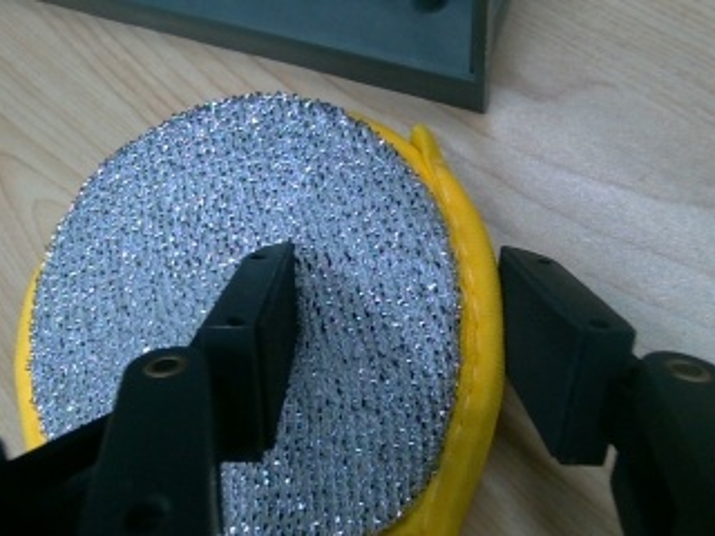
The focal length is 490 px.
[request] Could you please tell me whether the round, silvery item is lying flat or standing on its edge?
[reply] Lying flat
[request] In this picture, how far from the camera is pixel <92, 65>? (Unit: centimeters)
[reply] 17.2
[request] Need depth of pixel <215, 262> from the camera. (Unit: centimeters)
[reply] 10.0
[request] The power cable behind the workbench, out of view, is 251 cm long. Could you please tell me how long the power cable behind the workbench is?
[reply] 251 cm
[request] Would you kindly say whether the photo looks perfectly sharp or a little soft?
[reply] A little soft
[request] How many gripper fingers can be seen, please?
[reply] Two
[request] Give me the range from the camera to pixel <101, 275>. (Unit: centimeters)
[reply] 10.7
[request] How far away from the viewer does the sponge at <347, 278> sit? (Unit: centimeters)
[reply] 9.1
